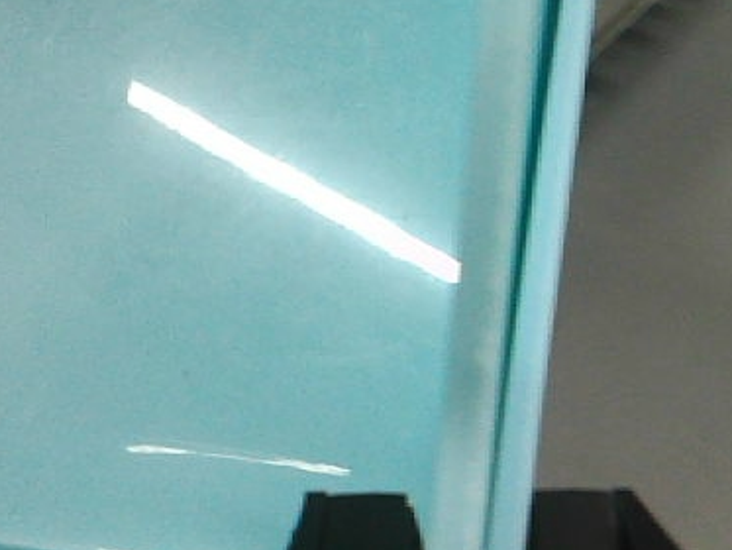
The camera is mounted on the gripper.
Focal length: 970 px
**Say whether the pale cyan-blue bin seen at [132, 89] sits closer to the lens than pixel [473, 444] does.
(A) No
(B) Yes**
(A)

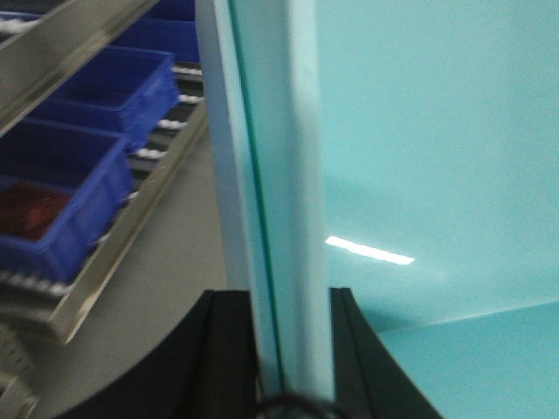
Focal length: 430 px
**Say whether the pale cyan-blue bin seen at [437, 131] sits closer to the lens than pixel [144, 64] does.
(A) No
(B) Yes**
(B)

